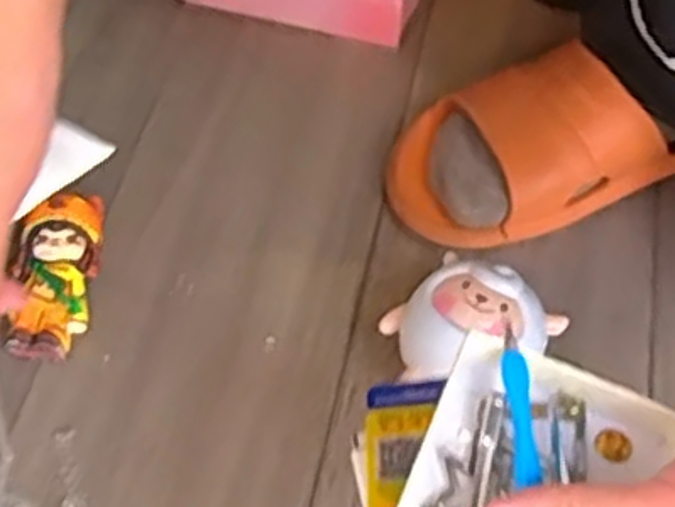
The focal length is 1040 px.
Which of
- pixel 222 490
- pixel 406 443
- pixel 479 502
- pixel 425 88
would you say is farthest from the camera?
pixel 425 88

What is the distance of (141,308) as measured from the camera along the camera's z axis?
0.527 m

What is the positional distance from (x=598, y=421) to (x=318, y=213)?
27.0 cm

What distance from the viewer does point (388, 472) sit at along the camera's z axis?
1.120ft

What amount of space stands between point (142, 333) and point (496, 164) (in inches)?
8.04

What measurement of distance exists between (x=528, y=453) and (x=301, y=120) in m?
0.354

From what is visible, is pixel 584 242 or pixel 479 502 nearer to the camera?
pixel 479 502

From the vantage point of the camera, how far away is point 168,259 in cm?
54.7

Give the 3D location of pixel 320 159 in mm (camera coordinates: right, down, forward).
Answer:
(-10, -53, 603)

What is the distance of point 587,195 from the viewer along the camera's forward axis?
0.569 meters

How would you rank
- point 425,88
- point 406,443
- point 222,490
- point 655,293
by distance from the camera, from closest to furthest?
point 406,443 < point 222,490 < point 655,293 < point 425,88

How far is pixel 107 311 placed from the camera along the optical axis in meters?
0.524

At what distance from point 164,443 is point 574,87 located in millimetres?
282

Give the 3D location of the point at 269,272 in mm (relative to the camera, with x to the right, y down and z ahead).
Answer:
(-36, 11, 544)

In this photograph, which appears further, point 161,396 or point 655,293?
point 655,293

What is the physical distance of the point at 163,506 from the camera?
1.497 feet

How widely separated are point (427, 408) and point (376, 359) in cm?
15.7

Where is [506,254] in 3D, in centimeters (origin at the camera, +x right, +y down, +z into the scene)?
(9.0, 0.1, 56.3)

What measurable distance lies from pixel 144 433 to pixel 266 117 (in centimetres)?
22.2

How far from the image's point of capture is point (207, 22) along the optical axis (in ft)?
2.209

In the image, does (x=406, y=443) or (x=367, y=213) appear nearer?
(x=406, y=443)

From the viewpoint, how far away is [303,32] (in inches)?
26.12

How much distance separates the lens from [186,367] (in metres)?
0.504
